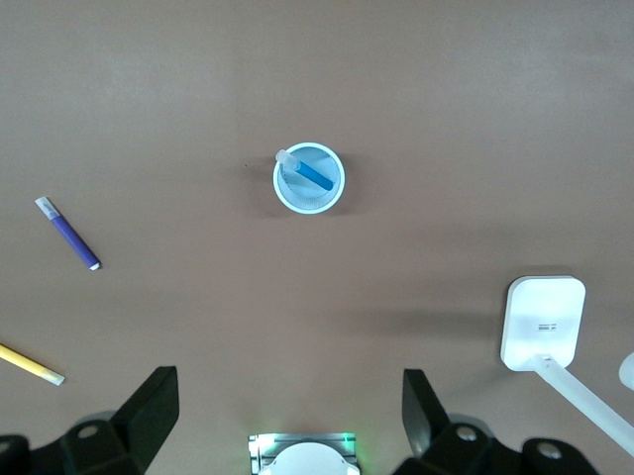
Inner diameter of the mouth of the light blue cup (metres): 0.082 m
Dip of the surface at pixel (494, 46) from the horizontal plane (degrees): 0 deg
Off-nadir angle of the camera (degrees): 15 deg
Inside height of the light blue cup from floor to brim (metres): 0.088 m
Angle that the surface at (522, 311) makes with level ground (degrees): 1 deg
